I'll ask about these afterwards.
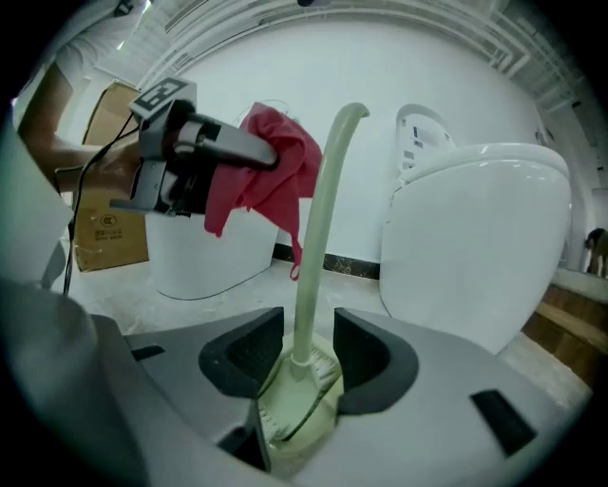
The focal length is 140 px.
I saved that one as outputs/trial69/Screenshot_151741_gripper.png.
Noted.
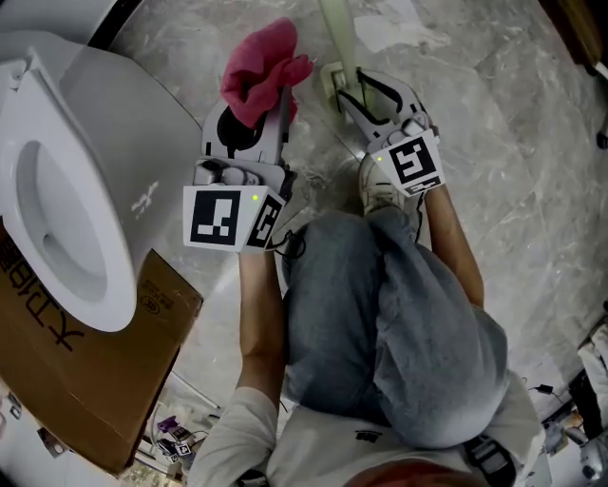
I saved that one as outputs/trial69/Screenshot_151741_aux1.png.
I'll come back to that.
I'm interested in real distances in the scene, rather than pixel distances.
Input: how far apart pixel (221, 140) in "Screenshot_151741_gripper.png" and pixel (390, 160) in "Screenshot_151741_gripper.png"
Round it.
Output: ~83cm
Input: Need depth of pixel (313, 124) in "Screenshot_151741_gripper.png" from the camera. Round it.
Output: ~73cm
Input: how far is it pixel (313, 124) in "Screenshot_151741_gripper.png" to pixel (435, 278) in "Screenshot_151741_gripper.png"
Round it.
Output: ~95cm
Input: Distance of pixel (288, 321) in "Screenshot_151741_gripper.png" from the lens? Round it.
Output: ~33cm
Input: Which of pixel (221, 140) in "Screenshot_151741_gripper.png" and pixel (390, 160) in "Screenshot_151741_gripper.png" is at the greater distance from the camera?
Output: Pixel (390, 160) in "Screenshot_151741_gripper.png"
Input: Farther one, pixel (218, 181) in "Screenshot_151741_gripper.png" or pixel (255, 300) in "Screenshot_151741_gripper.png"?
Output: Pixel (255, 300) in "Screenshot_151741_gripper.png"
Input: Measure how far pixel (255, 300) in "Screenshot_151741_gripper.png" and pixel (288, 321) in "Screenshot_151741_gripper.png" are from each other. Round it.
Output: ~13cm
